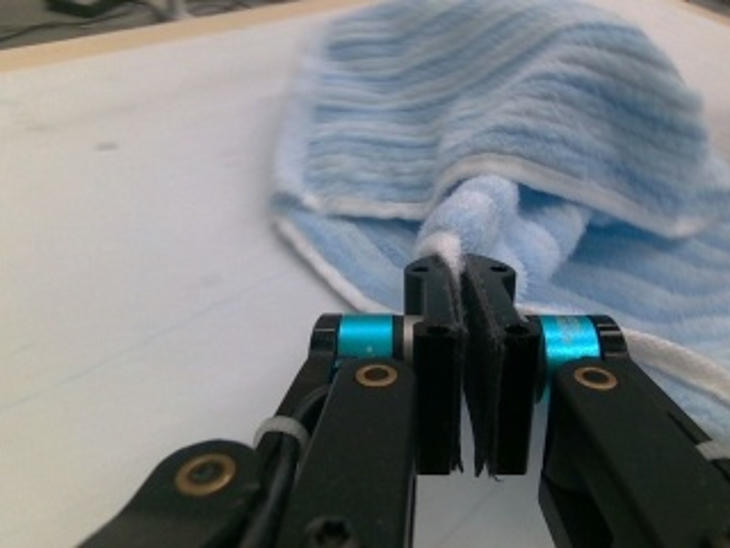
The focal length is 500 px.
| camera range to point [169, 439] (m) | 0.145 |
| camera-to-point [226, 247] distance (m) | 0.198 |
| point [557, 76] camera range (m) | 0.182 |
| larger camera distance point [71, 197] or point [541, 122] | point [71, 197] |
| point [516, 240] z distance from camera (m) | 0.162 |
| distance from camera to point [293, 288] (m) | 0.185 |
